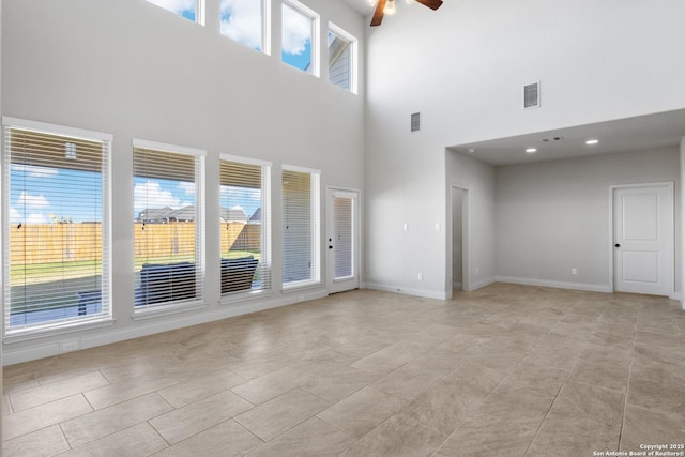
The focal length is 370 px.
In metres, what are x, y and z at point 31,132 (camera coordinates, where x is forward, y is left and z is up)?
(3.67, 3.08, 0.95)

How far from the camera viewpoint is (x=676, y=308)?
18.1 feet

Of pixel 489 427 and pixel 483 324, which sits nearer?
pixel 489 427

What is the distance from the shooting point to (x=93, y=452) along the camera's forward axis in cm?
221

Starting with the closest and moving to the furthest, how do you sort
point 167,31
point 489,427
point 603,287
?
1. point 489,427
2. point 167,31
3. point 603,287

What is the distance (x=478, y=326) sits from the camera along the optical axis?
4.71 m

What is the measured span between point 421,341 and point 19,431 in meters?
3.45

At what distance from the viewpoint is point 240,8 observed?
17.9 feet

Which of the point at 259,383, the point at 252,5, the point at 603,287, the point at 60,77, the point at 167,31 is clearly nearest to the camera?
the point at 259,383

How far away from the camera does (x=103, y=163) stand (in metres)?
4.12

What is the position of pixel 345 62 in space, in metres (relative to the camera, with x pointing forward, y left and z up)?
(7.29, -0.05, 3.26)

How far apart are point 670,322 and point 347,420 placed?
15.7 ft

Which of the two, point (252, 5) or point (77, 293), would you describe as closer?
point (77, 293)

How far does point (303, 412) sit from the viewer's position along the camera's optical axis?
2646 mm

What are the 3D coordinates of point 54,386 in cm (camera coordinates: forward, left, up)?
(306, 238, -131)

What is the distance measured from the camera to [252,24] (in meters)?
5.61

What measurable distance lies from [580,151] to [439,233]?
9.71 feet

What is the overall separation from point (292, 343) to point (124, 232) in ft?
7.53

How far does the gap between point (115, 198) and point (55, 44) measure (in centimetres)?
162

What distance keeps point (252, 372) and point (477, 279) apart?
5.45m

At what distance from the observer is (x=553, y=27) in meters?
5.21

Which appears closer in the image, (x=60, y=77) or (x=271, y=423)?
(x=271, y=423)

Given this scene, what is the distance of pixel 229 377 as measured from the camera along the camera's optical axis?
10.6 feet
